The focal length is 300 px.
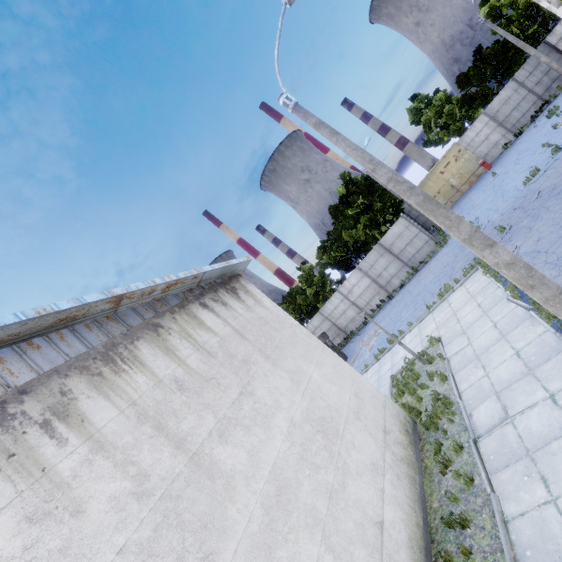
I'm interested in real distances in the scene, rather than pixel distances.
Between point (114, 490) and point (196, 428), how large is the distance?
1.58 m

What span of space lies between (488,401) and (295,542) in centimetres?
618

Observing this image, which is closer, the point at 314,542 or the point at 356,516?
the point at 314,542

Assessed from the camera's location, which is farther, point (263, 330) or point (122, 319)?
point (263, 330)

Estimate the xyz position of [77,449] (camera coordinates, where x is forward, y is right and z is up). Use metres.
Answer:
(4.32, -2.94, -2.44)

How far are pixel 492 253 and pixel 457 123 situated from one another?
122 feet

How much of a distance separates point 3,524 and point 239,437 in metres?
3.48

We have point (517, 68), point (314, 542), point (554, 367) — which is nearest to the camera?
point (314, 542)

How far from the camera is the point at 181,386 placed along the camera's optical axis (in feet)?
20.0

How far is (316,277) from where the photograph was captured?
97.4 ft

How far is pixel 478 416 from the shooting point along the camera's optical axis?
26.4 ft

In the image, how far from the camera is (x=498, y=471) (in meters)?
6.49

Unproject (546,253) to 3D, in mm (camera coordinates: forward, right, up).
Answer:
(10581, 9288, 951)

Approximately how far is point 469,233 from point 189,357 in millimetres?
6722

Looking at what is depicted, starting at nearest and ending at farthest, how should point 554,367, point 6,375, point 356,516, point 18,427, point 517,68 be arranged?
point 18,427 → point 6,375 → point 356,516 → point 554,367 → point 517,68

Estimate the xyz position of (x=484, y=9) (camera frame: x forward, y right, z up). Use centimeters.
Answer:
(2826, 1912, 2548)

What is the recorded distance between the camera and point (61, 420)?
176 inches

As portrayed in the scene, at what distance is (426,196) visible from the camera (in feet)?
21.7

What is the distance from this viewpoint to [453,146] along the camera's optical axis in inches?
1129

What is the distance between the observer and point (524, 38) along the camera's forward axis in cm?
2691

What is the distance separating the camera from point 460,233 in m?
6.56

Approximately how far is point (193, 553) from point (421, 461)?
7.04m

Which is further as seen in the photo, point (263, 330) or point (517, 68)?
point (517, 68)
